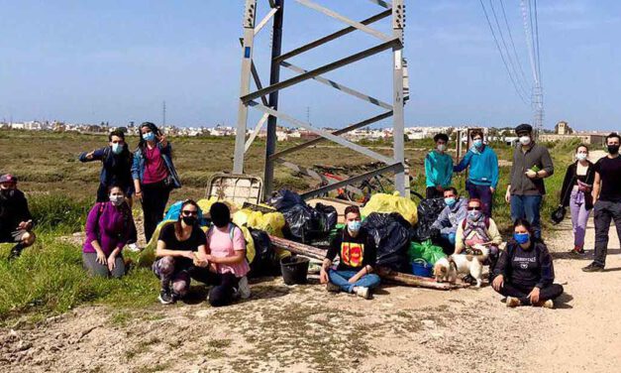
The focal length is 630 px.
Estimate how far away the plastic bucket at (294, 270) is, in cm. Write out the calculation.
Endpoints: (294, 255), (294, 284)
True span ~ 29.8 cm
Apparent span = 284 - 255 = 29 px
Distance = focal length * true span / apparent span = 630 * 29.8 / 29 = 647.4 cm
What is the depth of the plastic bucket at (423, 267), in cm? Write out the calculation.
Endpoints: (411, 267), (432, 267)
True span ~ 23.0 cm
Apparent span = 432 - 411 = 21 px
Distance = focal length * true span / apparent span = 630 * 23.0 / 21 = 690.0 cm
